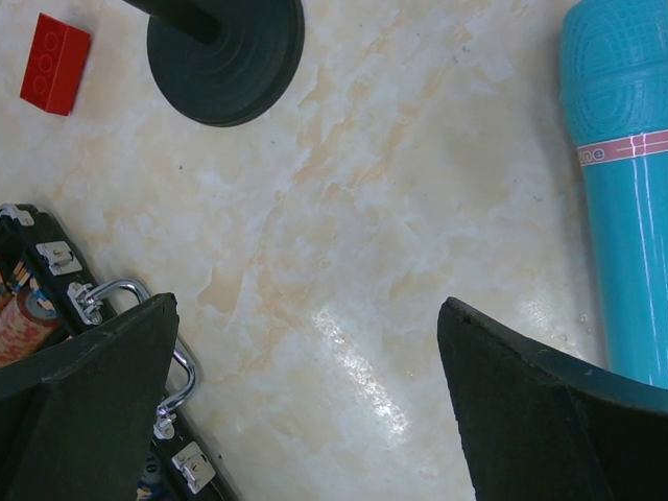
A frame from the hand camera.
### Should the TCP slide left or right to align with the cyan microphone at (635, 208)?
right

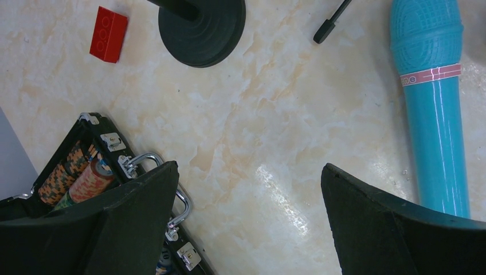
### Should the TCP slide left or right to align with the cyan microphone at (432, 114)?
right

